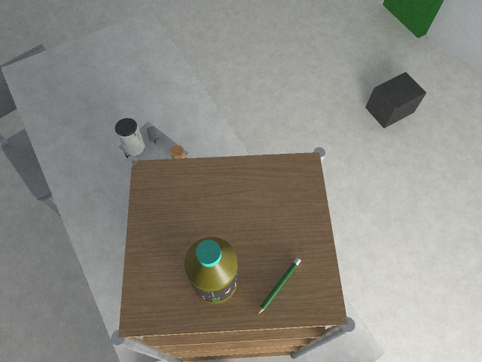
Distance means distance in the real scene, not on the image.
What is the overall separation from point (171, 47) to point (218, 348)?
129.0 centimetres

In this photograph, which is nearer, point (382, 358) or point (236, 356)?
point (236, 356)

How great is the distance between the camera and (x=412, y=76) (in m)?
2.810

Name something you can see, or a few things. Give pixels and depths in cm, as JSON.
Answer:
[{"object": "bottle", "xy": [212, 269], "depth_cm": 49.8}, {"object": "can", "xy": [129, 136], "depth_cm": 119.5}]

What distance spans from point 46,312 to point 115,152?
112.6 centimetres

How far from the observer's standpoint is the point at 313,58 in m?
2.883

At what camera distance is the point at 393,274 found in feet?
7.169

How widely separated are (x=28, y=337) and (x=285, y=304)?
1928 millimetres

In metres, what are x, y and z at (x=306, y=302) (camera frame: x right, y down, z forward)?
(0.099, 0.183, 0.607)

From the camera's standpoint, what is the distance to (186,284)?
0.618 metres

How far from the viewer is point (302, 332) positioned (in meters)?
0.743

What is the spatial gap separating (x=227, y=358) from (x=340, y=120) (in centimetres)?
186.1

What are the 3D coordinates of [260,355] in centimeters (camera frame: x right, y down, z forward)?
(5.6, 51.0, 118.0)

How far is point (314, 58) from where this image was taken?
2.883m

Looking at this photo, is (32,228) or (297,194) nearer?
(297,194)

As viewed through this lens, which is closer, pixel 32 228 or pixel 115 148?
pixel 115 148

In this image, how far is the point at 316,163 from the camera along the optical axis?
0.715 metres

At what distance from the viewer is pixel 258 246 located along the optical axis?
0.646 metres
